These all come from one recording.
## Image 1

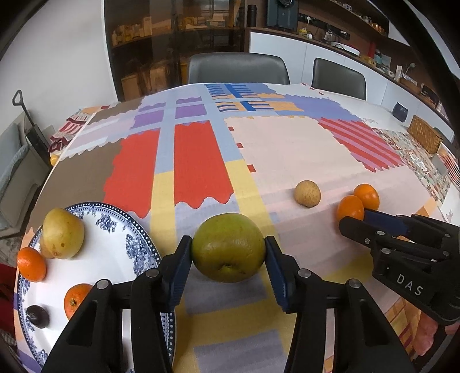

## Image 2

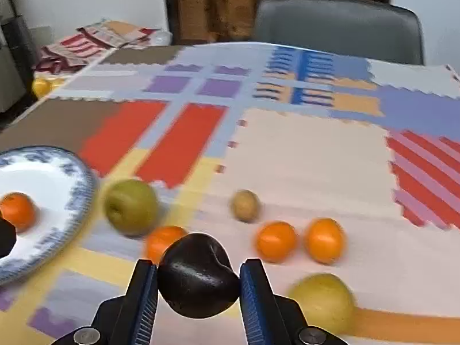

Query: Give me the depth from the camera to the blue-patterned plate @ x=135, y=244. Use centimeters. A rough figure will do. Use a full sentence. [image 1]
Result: Measured from the camera, the blue-patterned plate @ x=135, y=244 is 13 centimeters away.
